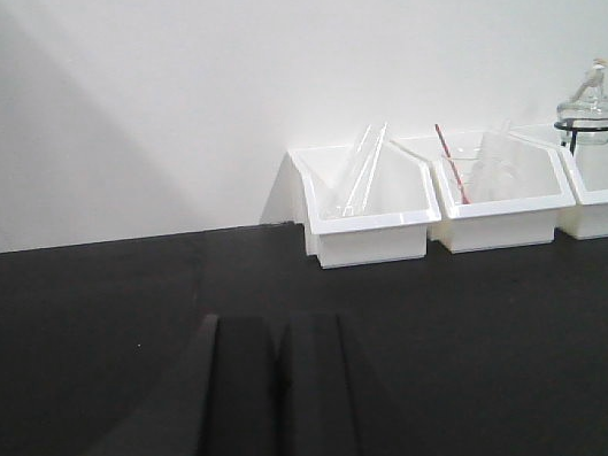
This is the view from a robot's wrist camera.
### In this picture, how far from the camera is the point at (258, 277)? No need to be exact.
69 cm

### what is distance between the point at (186, 203) and the point at (8, 385)
No need to be exact.
41 cm

### How far from the point at (215, 47) is the point at (210, 445)? No need to be exact.
78 cm

